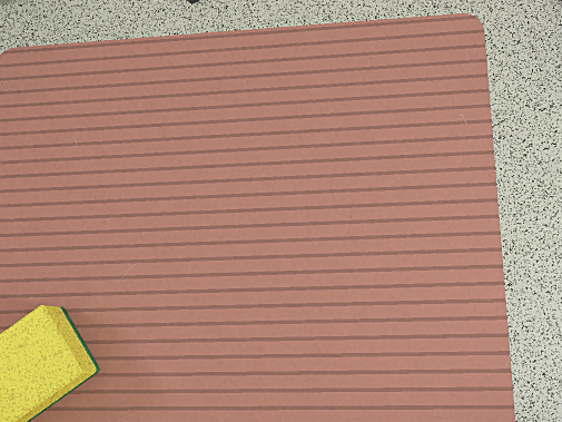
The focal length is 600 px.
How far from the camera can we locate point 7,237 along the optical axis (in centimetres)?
52.0

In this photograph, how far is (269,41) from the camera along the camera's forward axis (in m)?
0.521

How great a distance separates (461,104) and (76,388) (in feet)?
1.268

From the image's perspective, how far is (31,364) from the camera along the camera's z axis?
0.458 metres

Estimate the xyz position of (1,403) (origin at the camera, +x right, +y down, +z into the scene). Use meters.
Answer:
(-0.211, 0.146, 0.455)

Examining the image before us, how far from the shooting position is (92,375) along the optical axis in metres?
0.481

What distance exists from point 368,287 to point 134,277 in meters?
0.192

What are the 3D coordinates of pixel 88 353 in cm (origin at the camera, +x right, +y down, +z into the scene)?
(-15.4, 11.5, 48.3)

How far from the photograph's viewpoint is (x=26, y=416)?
46.2cm

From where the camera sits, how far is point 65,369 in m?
0.453

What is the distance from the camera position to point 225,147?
507mm

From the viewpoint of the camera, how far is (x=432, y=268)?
1.513 feet

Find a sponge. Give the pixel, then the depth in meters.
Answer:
(20, 374), 0.458 meters
